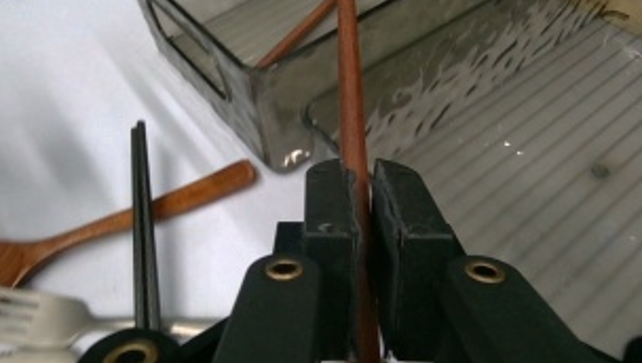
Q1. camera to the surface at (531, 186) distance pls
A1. The camera is 0.233 m from the surface at (531, 186).

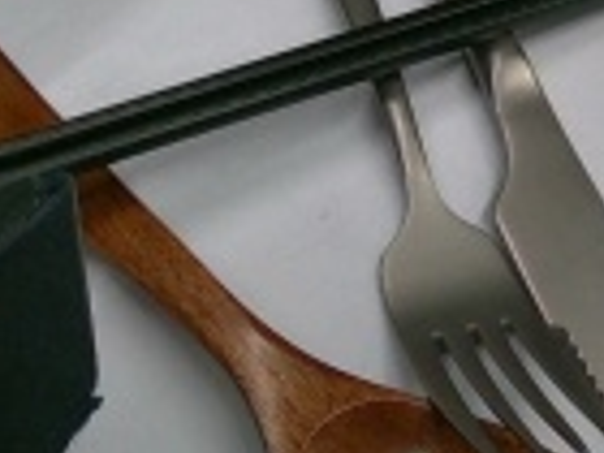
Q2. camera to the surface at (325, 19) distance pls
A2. The camera is 0.202 m from the surface at (325, 19).

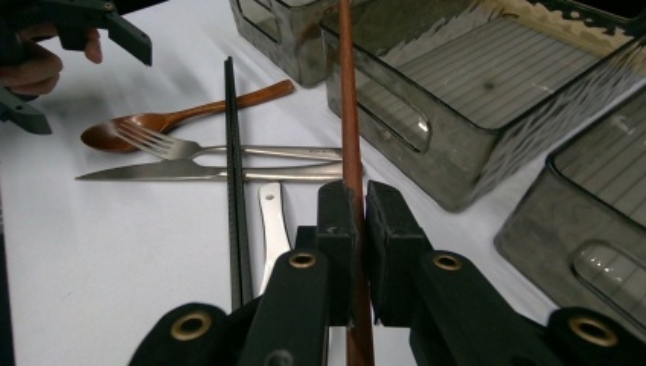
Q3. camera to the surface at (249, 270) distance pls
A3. The camera is 0.202 m from the surface at (249, 270).

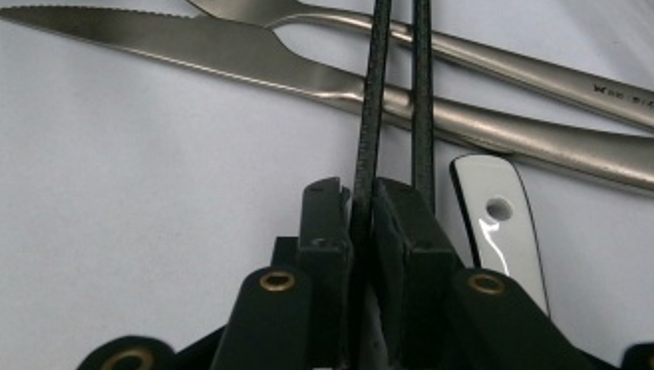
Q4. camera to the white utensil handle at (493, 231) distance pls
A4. The camera is 0.101 m from the white utensil handle at (493, 231).

